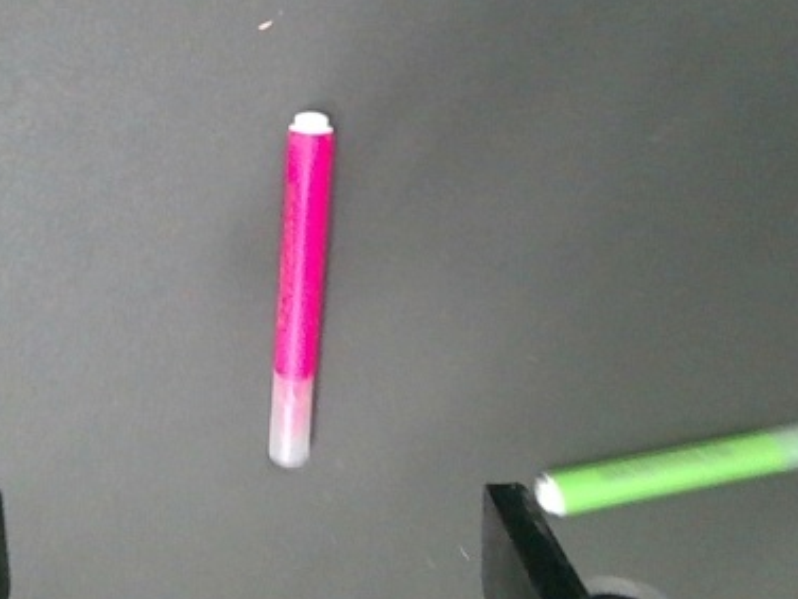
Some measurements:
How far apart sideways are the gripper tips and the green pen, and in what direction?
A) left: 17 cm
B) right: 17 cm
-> B) right: 17 cm
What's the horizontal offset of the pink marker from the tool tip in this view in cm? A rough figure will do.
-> Right: 1 cm
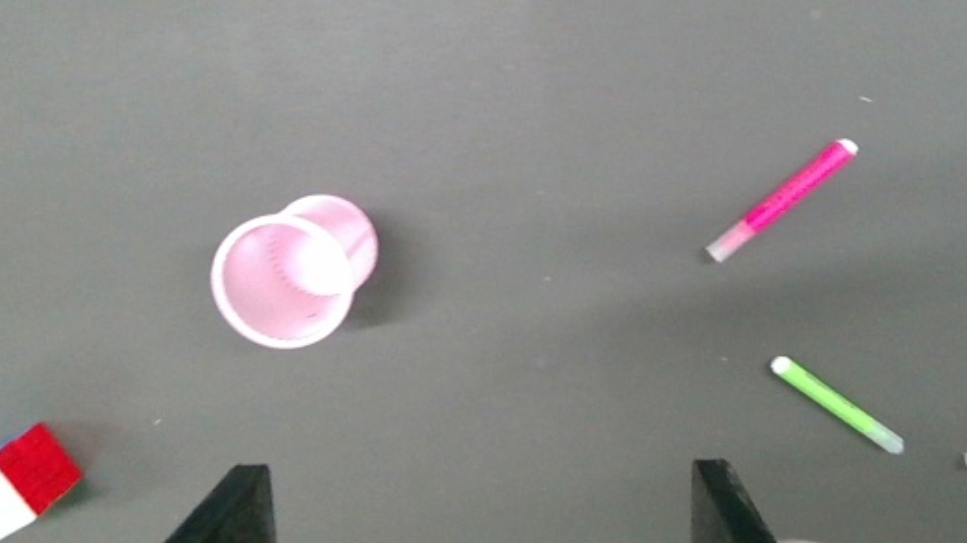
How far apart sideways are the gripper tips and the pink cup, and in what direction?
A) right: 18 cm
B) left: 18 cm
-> B) left: 18 cm
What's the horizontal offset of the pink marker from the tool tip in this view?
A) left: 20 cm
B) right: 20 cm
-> B) right: 20 cm
